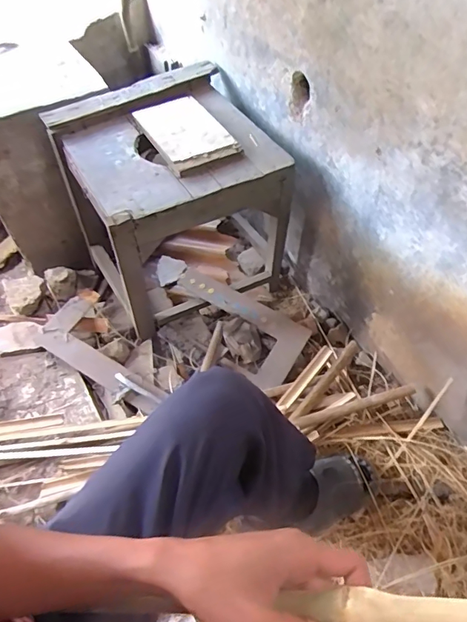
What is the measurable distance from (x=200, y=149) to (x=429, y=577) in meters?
0.92

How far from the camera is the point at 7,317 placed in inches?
48.33

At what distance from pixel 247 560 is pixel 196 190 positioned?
745mm

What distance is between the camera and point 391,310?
1000 mm

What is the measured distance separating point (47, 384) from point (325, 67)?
0.93 metres

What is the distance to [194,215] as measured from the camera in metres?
0.93

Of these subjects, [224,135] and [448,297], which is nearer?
[448,297]

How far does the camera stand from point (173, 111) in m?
1.07

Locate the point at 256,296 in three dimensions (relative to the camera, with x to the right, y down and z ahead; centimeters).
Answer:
(6.4, -4.1, 130.0)

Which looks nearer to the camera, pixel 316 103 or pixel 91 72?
pixel 316 103

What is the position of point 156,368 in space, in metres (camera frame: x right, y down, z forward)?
(-0.192, 0.144, 1.148)

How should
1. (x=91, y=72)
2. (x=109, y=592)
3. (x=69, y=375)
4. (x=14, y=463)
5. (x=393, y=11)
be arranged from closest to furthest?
(x=109, y=592) → (x=393, y=11) → (x=14, y=463) → (x=69, y=375) → (x=91, y=72)

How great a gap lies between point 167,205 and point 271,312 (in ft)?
1.42

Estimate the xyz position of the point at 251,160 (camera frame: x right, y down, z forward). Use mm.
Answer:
(39, -323, 982)

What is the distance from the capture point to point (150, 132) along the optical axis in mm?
1018

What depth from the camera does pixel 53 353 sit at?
1148mm

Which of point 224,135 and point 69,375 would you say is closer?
point 224,135

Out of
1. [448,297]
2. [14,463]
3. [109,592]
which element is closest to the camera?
[109,592]

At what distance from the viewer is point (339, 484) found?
0.87 metres

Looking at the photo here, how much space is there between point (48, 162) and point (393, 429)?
39.99 inches

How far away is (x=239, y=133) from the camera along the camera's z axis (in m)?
1.11

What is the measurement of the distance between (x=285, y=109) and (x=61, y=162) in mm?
534

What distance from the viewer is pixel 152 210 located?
0.89 metres
